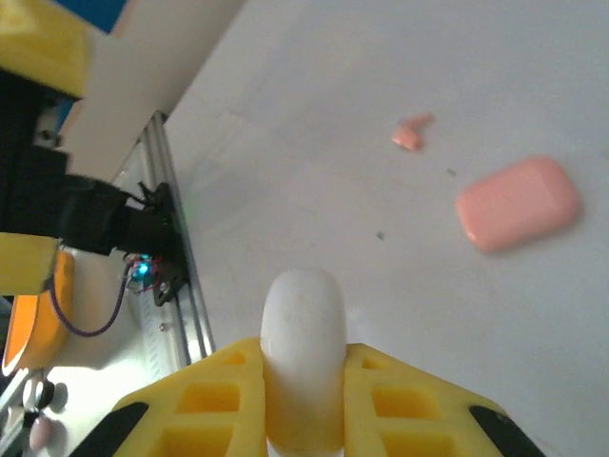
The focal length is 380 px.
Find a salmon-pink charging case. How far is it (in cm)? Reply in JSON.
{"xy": [529, 199], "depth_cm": 20.3}
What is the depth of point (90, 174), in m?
0.76
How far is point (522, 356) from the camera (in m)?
0.20
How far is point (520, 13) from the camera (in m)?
0.26
